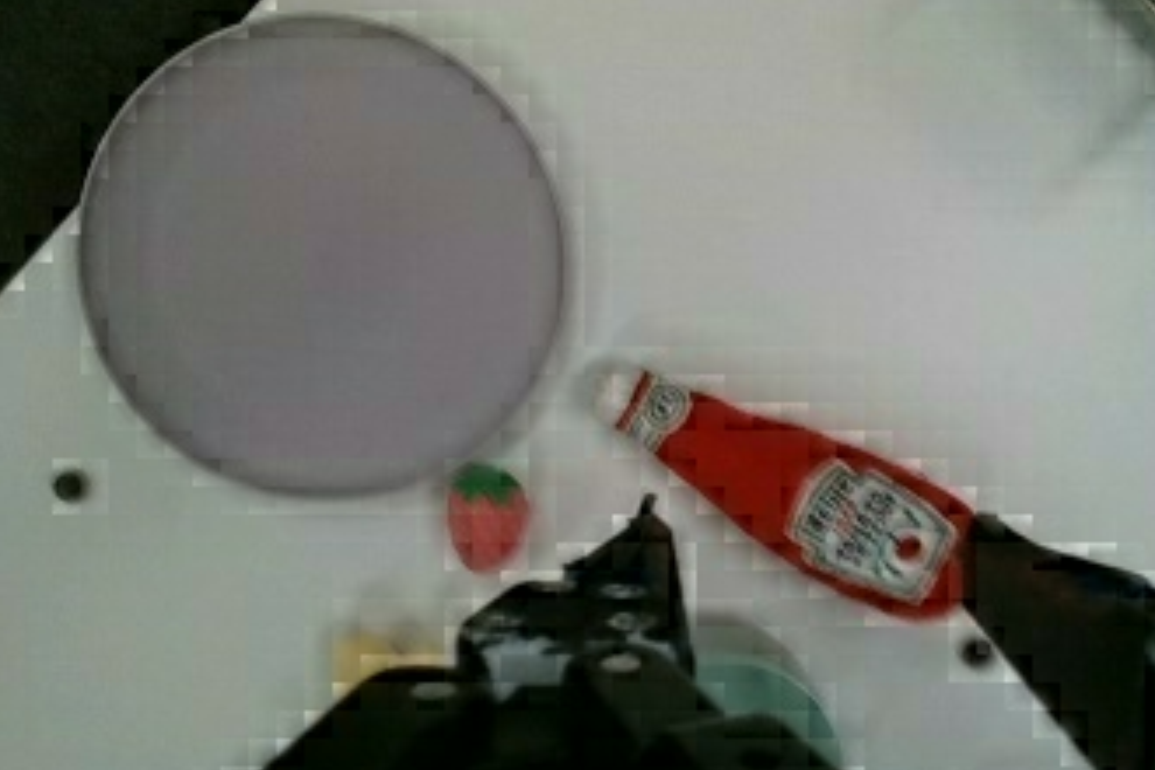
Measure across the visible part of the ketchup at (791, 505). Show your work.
Physical span ≈ 6.1 cm
Opposite edges: (773, 552), (819, 435)
Apparent span = sqrt((819 - 773)^2 + (552 - 435)^2) = 126 px
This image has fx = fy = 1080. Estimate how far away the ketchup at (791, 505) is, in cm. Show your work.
Distance from the camera = focal length * physical span / apparent span = 1080 * 6.1 / 126 = 52.3 cm
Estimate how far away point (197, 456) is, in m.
0.55
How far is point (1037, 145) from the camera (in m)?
0.58
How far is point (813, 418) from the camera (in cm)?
57.5
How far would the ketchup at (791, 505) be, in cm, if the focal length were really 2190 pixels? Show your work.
Distance from the camera = focal length * physical span / apparent span = 2190 * 6.1 / 126 = 106.0 cm
